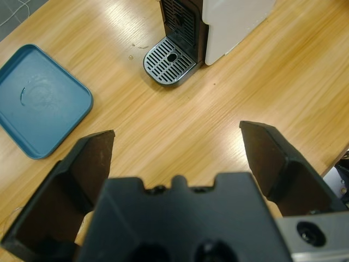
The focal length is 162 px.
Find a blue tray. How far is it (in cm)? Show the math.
Location: (38, 104)
Edges: (7, 132), (63, 69)
Size in pixels = sqrt((63 - 7)^2 + (132 - 69)^2) = 84 px
Actual size: about 17.2 cm
Distance = focal length * actual size / size in pixels = 162 * 17.2 / 84 = 33.2 cm
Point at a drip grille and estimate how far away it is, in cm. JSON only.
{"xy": [171, 60], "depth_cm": 30.0}
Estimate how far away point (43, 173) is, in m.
0.304
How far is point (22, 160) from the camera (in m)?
0.312
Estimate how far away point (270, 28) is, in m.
0.321
